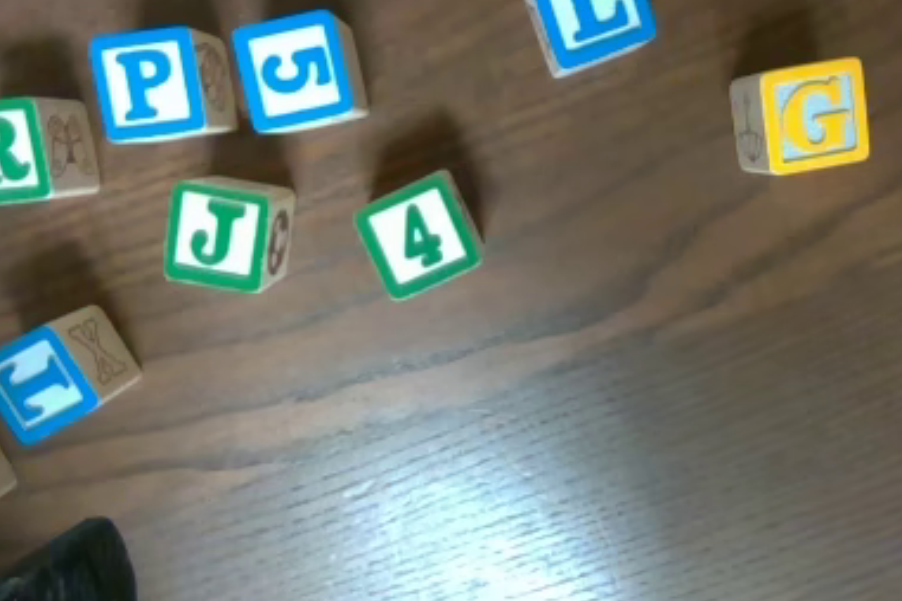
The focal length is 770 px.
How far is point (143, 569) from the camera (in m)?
0.28
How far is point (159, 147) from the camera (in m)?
0.25
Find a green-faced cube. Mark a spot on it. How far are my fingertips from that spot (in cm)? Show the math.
Where the fingertips would meet: pixel (495, 562), depth ~ 9.5 cm
Green-faced cube: pixel (17, 143), depth ~ 22.4 cm
Forward = object depth - fingertip depth = 22.4 - 9.5 = 12.9 cm
Right of the fingertips ~ -14.1 cm
Down from the fingertips ~ -7.5 cm
Straight-line distance = sqrt(forward**2 + right**2 + down**2) = sqrt(12.9**2 + (-14.1)**2 + (-7.5)**2) = 20.5 cm
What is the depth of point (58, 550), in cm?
8.3
